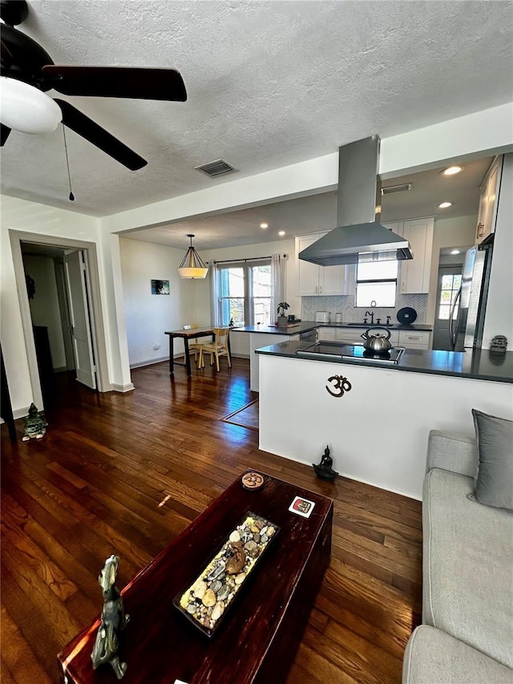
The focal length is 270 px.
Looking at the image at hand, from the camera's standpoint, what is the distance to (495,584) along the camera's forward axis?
37.3 inches

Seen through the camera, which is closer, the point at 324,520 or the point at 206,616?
the point at 206,616

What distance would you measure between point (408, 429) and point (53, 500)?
2.63 metres

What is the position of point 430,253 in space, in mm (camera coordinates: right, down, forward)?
(2585, -1314, 4086)

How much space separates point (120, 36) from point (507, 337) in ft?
10.4

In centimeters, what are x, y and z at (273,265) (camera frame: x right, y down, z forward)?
(36, -159, 571)

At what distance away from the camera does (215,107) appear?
1.66m

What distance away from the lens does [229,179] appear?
8.80 ft

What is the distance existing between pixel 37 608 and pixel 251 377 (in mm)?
3169

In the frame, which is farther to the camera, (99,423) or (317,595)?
(99,423)

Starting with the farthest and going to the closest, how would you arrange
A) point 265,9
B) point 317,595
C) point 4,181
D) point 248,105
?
point 4,181
point 248,105
point 317,595
point 265,9

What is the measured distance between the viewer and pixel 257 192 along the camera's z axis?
2.60m

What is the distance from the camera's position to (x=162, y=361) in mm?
6297

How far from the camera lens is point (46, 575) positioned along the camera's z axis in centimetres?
146

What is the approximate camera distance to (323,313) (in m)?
5.32

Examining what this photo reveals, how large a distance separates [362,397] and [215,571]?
1.53 metres

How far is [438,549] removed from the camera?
1.09 metres

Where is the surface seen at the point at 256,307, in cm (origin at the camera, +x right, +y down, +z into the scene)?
(1, -79, 630)

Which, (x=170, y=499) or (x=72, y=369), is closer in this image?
(x=170, y=499)

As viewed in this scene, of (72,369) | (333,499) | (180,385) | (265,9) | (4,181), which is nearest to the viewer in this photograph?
(265,9)

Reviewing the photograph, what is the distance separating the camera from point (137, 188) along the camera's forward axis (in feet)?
9.48

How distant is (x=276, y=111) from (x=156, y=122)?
2.56 feet

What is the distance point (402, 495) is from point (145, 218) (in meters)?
3.98
